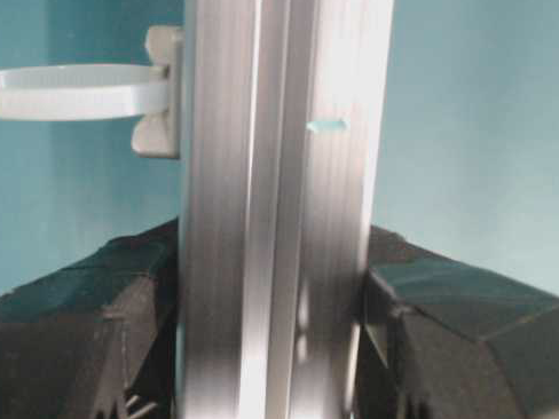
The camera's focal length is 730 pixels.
Between the surface at (542,62) and the surface at (197,298), the more distant from the lens is the surface at (542,62).
The surface at (38,25) sits 23.7 cm from the camera.
The surface at (45,49) sits 23.8 cm from the camera.
The estimated depth of the surface at (210,327) from the camera is 11.4 cm.
The camera sees the surface at (311,348) at a depth of 11.7 cm.
The camera sees the surface at (329,364) at a depth of 11.8 cm.
